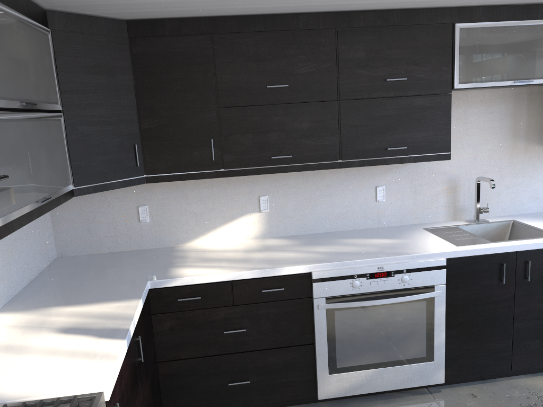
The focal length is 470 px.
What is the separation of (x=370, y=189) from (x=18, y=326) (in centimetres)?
228

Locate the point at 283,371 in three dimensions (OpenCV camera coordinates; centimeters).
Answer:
(7, 93, 274)

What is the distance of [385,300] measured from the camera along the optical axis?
105 inches

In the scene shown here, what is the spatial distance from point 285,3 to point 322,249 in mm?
1414

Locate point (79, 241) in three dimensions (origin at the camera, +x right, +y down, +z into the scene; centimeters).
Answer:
(-127, 20, 310)

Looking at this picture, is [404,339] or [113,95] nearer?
[113,95]

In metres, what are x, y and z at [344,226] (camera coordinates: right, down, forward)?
(0.52, 0.11, 3.32)

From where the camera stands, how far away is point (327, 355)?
272 cm

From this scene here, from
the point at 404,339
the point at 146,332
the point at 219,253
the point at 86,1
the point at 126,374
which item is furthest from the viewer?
the point at 219,253

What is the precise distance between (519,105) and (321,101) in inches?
60.0

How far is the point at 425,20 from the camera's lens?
9.12ft

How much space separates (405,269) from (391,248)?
0.62 ft

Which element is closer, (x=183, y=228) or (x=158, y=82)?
(x=158, y=82)

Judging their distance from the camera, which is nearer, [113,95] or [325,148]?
[113,95]

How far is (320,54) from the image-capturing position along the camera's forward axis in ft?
9.00

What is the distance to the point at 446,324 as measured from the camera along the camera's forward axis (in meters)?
2.81

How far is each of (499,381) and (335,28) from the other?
7.81 feet

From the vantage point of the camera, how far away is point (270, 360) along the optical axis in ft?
8.90

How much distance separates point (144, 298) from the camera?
7.74 feet

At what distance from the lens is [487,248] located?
2.74 metres

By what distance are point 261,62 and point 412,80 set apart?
925mm

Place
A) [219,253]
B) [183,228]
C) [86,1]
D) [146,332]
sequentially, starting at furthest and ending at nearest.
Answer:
1. [183,228]
2. [219,253]
3. [146,332]
4. [86,1]

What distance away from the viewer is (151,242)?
10.4 ft
